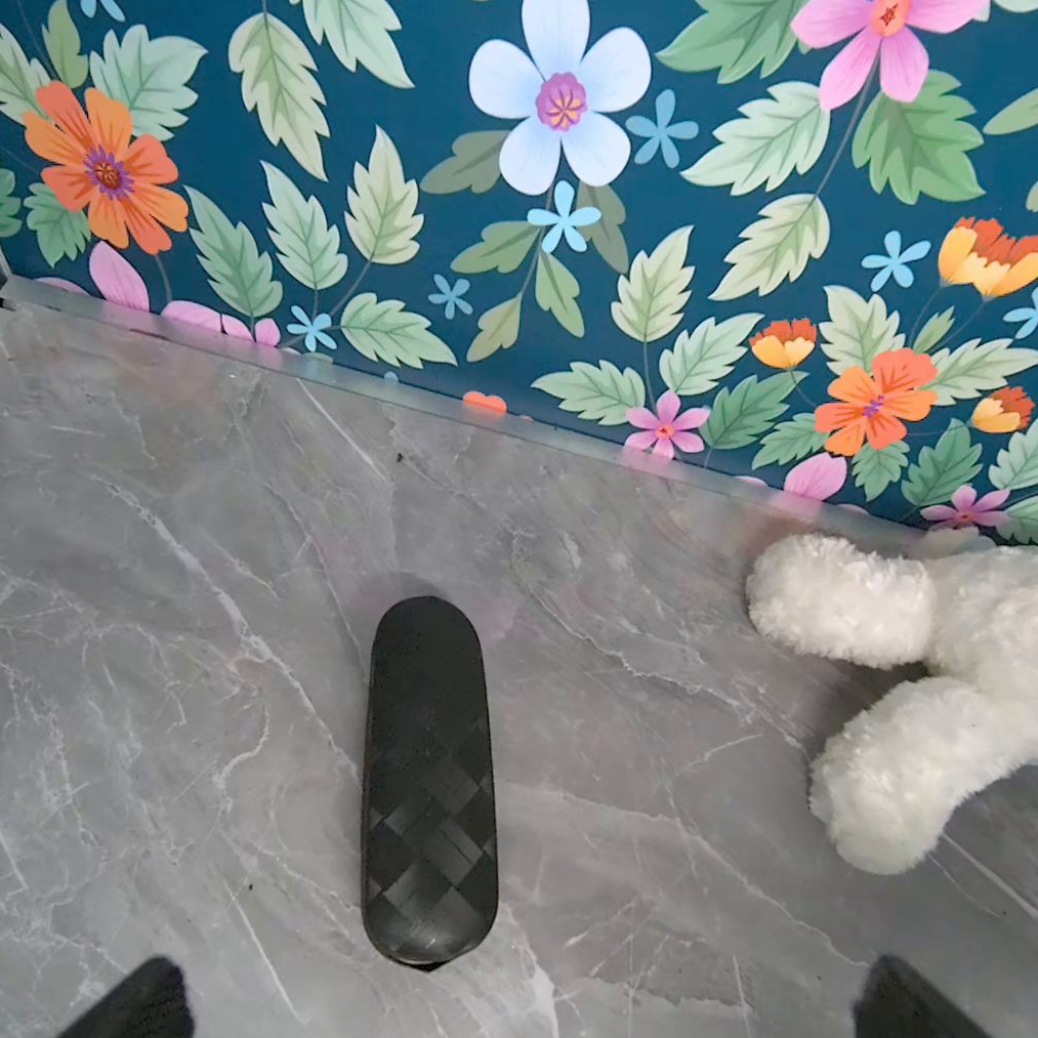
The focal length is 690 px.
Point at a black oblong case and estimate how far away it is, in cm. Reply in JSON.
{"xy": [427, 749], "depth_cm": 32.0}
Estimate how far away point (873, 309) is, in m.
0.401
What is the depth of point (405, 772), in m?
0.312
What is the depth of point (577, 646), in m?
0.408
